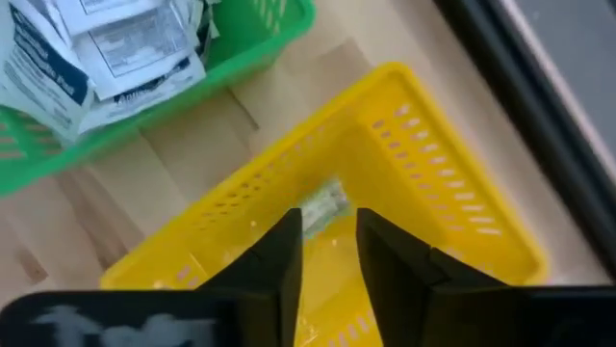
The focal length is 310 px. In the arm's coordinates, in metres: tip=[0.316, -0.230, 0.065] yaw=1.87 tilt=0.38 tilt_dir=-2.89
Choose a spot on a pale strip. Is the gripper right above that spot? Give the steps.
Pale strip: at (323, 208)
Where the gripper would land: (323, 210)
Error right in the picture ≈ -0.001 m
Error up in the picture ≈ 0.001 m
Picture right, in the arm's axes = (cos(yaw), sin(yaw)) = (cos(1.87), sin(1.87)) = (-0.295, 0.956)
Picture up, in the arm's axes = (-sin(yaw), cos(yaw)) = (-0.956, -0.295)
Move = error right × picture right + error up × picture up = -0.001 × (-0.295, 0.956) + 0.001 × (-0.956, -0.295) = (-0.001, -0.001) m
New position = tip + move = (0.316, -0.230) + (-0.001, -0.001) = (0.315, -0.231) m
Distance to move = √((-0.001)² + (-0.001)²) = 0.001 m
Lined up (within 0.02 m)? 0.001 < 0.02, so yes
